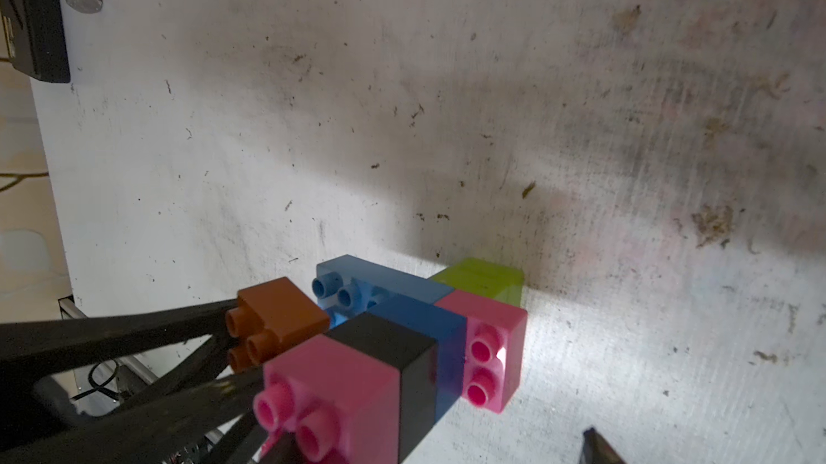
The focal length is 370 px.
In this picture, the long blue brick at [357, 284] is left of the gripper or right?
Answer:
left
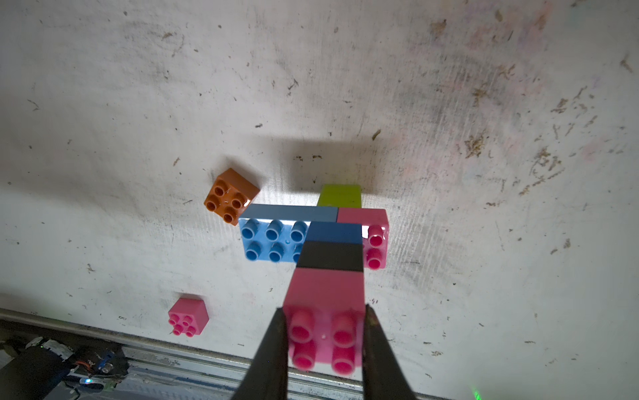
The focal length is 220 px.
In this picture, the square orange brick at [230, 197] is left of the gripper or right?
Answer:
left
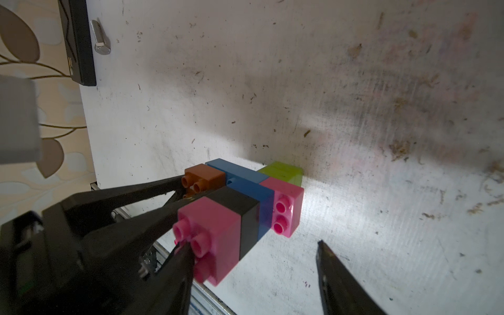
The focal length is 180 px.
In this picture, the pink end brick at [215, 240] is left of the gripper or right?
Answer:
left
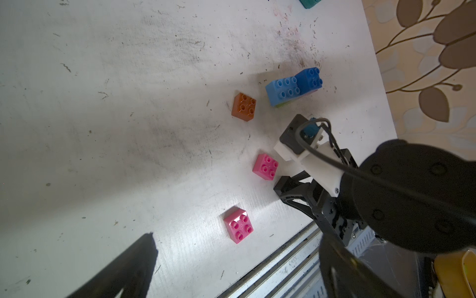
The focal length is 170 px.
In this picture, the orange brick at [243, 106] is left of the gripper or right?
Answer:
right
